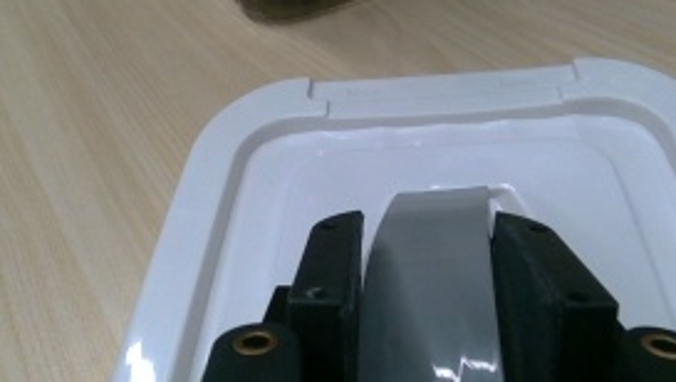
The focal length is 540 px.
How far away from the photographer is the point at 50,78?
0.793ft

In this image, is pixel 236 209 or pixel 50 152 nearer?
pixel 236 209

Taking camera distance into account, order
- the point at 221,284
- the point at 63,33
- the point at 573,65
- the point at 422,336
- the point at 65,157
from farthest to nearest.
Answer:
the point at 63,33, the point at 65,157, the point at 573,65, the point at 221,284, the point at 422,336

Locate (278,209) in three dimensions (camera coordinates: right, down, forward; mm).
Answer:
(-18, 6, 171)

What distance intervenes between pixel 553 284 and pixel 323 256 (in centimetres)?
3.5

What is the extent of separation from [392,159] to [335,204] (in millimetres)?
25

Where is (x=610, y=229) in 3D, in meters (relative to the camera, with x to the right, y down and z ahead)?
(0.079, 0.011, 0.150)

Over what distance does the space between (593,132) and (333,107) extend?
8.7 centimetres

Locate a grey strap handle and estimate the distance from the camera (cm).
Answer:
(424, 338), 8.3 cm

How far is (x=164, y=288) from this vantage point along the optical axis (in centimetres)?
14.6

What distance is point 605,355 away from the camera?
0.07m

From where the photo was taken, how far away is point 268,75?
221 millimetres

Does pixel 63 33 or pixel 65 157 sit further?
pixel 63 33

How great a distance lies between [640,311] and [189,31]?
0.21m

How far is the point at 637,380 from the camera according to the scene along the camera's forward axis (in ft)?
0.20

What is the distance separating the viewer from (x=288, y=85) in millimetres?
195

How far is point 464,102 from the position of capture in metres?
0.18

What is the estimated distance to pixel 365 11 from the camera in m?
0.24
